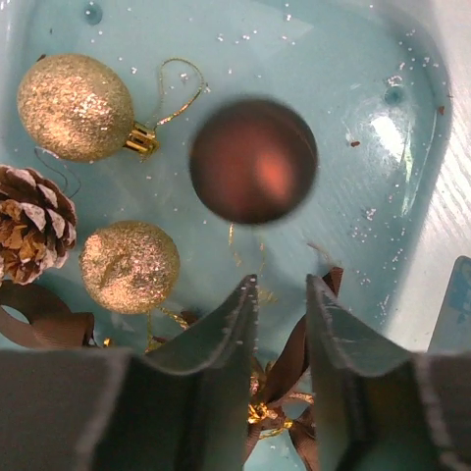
**Question:** A vertical partition drawn in the image halfway between the frosted pine cone and the glittery gold bauble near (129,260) splits the picture in two. Which part holds the frosted pine cone: left or right?
**Answer:** left

**Question:** After a horizontal flip of the image, would the glittery gold bauble sit on the left side of the frosted pine cone?
**Answer:** yes

